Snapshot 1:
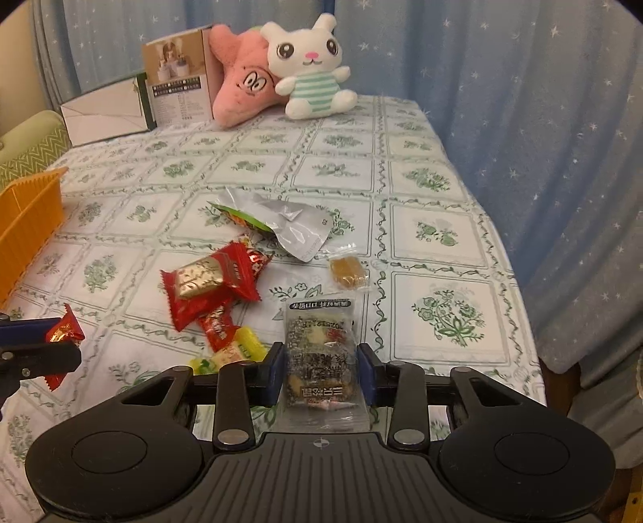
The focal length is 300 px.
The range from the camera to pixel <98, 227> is 27.8 centimeters.
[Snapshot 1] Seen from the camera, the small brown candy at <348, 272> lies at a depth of 21.6 centimeters.
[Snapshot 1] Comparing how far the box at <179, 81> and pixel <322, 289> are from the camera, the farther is the box at <179, 81>.
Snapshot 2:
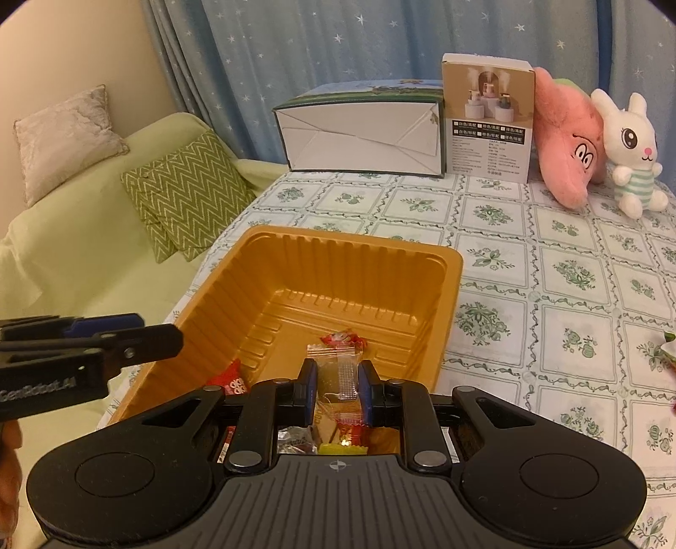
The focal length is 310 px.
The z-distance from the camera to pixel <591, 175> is 33.7 centimeters.
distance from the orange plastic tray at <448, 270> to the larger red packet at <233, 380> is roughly 19.4 centimeters
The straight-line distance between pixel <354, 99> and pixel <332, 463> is 47.7 centimeters.
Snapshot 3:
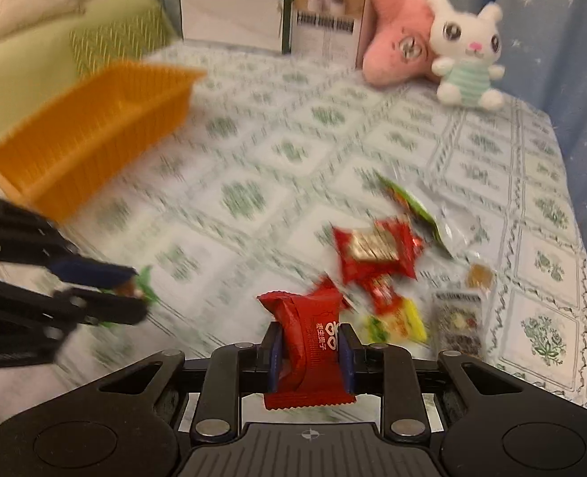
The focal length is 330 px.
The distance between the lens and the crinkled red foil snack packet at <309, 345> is 13.0 centimeters.
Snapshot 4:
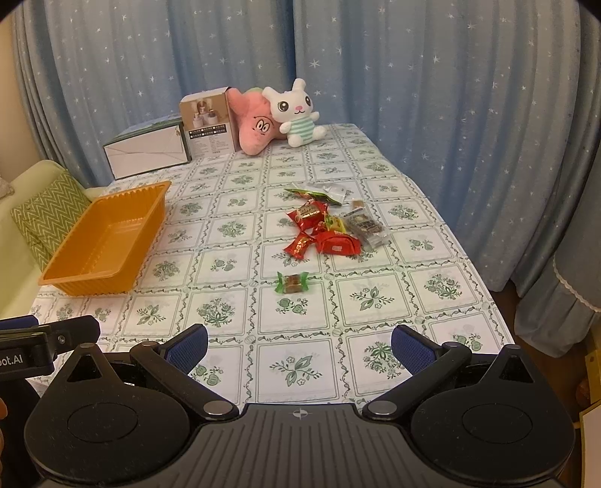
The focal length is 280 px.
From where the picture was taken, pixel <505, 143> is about 80.7 centimeters away.
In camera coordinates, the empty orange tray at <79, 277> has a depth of 32.7 centimeters.
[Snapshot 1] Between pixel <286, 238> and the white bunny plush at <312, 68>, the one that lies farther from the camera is the white bunny plush at <312, 68>.
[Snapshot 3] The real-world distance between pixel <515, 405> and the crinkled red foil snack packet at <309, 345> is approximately 8.7 centimeters.
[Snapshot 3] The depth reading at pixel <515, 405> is 5.4 centimeters.
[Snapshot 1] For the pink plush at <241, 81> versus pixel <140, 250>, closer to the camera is pixel <140, 250>.
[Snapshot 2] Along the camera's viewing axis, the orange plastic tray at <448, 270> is 23.4 centimeters out.
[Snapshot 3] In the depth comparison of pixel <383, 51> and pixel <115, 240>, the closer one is pixel <115, 240>.
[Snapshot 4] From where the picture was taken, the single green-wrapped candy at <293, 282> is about 36.2 centimeters away.
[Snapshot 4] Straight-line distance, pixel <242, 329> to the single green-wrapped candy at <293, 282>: 8.9 centimeters.
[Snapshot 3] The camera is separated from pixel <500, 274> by 25.8 centimeters.
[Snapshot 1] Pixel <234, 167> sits 33.1 centimeters from the camera.
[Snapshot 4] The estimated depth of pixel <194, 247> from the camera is 45.6 centimeters.
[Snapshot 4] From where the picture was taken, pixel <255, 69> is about 76.0 centimeters away.
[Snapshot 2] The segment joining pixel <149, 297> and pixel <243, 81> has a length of 85.5 centimeters.
